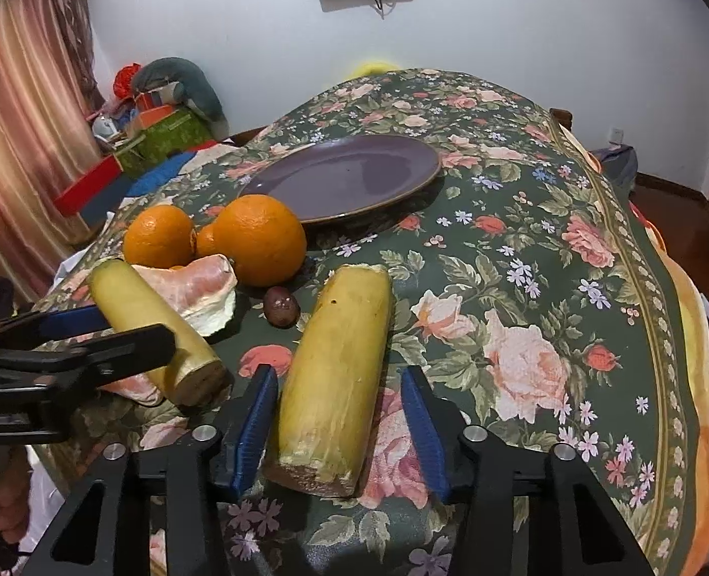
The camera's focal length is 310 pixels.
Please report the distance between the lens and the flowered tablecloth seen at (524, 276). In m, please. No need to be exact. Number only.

0.17

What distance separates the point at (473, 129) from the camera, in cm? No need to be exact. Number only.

37

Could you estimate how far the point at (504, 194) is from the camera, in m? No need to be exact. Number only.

0.24

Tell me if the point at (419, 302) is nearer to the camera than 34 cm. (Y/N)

Y

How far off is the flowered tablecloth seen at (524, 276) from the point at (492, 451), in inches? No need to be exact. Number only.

5

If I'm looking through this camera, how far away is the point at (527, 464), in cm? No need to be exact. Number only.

7

